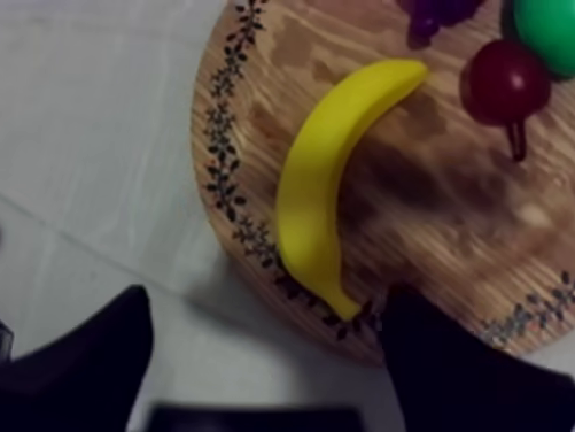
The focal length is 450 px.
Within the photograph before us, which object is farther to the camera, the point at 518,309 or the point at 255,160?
the point at 255,160

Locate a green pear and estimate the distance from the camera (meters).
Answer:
[566,30], 0.183 meters

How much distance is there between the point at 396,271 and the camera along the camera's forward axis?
24.3 cm

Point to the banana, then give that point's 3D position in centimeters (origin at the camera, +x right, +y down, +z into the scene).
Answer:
[328,172], at (2.1, -2.2, 22.6)

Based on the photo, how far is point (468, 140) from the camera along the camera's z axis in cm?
24.0

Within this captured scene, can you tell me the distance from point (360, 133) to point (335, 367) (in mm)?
134

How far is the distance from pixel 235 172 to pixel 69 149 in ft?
0.483

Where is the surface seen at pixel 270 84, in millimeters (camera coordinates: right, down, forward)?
(-11, -81, 268)

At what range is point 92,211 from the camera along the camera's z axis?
302 mm

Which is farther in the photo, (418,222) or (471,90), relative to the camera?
(418,222)

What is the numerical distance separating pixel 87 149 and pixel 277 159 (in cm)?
15.1

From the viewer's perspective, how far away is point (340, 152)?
227 millimetres

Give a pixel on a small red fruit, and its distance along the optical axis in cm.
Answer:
(506, 82), 19.9 cm

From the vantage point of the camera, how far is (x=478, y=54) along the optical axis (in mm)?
210

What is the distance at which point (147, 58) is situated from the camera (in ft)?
0.987

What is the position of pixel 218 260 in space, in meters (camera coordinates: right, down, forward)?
(-0.043, 0.027, 0.274)

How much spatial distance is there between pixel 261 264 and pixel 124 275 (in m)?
0.103

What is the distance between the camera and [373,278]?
0.245 m

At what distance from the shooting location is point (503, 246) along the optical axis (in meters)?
0.229

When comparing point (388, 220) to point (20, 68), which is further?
point (20, 68)
